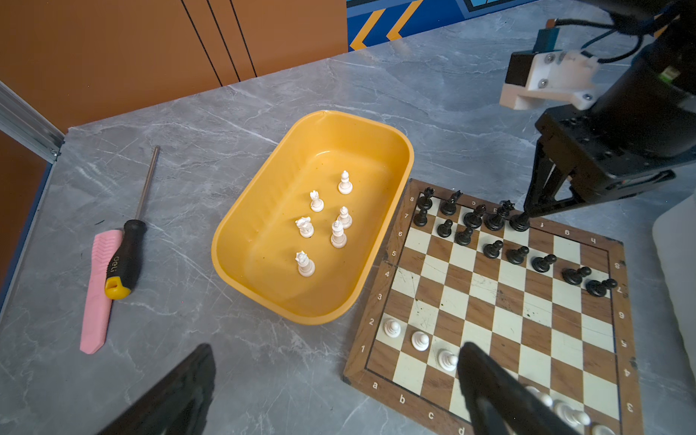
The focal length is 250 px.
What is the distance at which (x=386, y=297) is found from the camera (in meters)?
0.273

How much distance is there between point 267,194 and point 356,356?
0.202m

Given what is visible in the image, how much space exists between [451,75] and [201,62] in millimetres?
471

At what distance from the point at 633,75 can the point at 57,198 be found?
2.199 feet

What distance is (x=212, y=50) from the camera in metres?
0.456

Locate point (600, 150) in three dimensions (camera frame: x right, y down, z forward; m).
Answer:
(0.168, -0.042, 0.175)

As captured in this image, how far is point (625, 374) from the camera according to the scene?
0.237 m

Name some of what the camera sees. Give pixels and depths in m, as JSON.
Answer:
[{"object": "screwdriver", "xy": [129, 250], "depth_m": 0.304}, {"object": "yellow tray", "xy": [259, 227], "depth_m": 0.320}, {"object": "pink utility knife", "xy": [95, 305], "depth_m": 0.283}, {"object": "white pawns", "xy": [419, 340], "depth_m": 0.239}, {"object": "black pawns", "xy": [517, 255], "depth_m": 0.278}]

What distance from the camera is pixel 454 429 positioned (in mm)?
220

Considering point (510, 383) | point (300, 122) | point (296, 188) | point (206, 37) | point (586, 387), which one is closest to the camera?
point (510, 383)

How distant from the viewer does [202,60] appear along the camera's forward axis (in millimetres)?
462

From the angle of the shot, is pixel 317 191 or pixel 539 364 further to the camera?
pixel 317 191

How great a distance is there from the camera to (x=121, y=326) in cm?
28.2

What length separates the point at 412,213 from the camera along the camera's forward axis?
320mm

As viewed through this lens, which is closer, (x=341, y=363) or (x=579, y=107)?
(x=579, y=107)

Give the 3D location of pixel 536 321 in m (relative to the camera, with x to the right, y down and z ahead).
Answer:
(0.185, 0.096, 0.258)

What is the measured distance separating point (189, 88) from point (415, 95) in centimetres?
44.2

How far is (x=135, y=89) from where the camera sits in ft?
1.502
